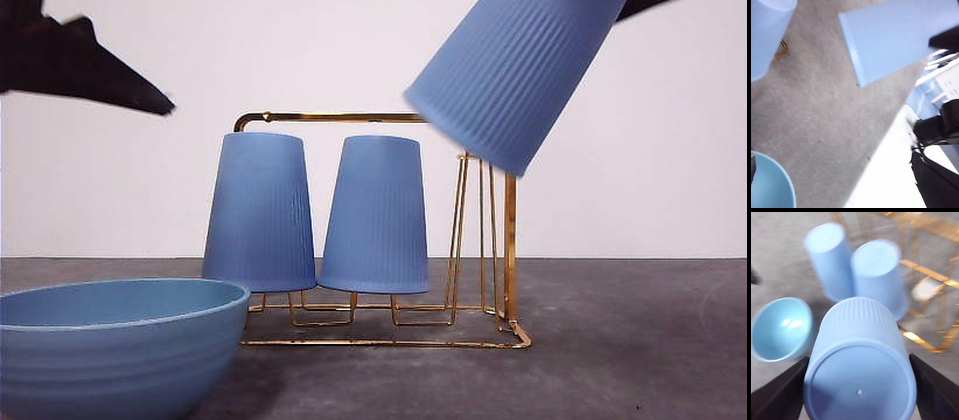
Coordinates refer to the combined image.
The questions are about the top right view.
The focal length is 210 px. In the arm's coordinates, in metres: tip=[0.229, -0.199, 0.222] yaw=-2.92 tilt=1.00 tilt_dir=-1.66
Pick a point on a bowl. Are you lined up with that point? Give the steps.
Bowl: at (770, 191)
Spot straight below the gripper: (775, 204)
Offset right in the image ≈ -0.008 m
Offset up in the image ≈ 0.015 m
Image right, in the arm's axes = (cos(yaw), sin(yaw)) = (cos(-2.92), sin(-2.92)) = (-0.976, -0.220)
Image up, in the arm's axes = (-sin(yaw), cos(yaw)) = (0.220, -0.976)
Move = offset right * image right + offset up * image up = -0.008 * (-0.976, -0.220) + 0.015 * (0.220, -0.976) = (0.011, -0.013) m
New position = tip + move = (0.229, -0.199) + (0.011, -0.013) = (0.240, -0.212) m
Length of the move = sqrt(0.011^2 + (-0.013)^2) = 0.017 m
Lined up (within 0.02 m)? 0.017 < 0.02, so yes
